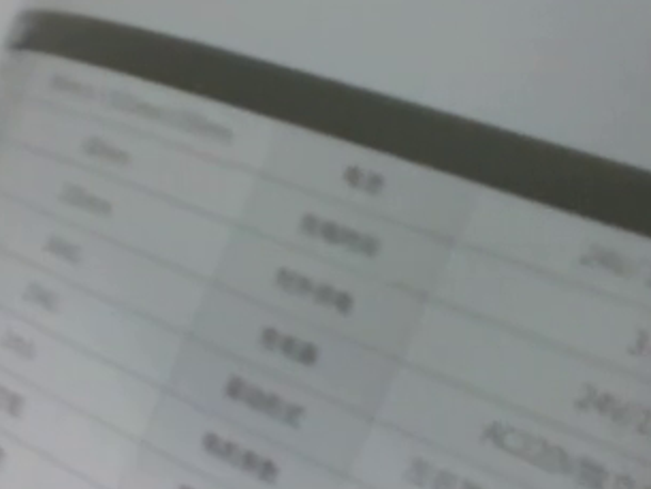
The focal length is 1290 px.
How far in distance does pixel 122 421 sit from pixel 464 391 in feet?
0.17

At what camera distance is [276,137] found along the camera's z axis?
18.0 cm

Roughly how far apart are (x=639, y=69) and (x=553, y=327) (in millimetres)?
33

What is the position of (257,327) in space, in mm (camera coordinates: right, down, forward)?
(-9, 11, 175)

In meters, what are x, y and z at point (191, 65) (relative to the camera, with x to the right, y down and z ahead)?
(-0.020, -0.027, 0.192)

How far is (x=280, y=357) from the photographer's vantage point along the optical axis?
172 mm

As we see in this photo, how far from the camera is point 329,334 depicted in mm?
169

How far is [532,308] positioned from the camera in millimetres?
156

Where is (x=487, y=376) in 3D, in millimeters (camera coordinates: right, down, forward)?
(20, 16, 157)

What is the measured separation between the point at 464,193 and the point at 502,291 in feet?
0.05

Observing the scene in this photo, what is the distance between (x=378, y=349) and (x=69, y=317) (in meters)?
0.05

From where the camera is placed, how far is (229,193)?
0.18 m

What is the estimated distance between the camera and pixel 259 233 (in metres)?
0.18

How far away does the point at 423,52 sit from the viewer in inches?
6.77

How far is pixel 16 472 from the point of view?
0.19 metres

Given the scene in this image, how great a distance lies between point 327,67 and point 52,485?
7.2 centimetres

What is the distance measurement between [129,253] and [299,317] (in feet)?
0.10

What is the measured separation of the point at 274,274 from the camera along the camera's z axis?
0.17m
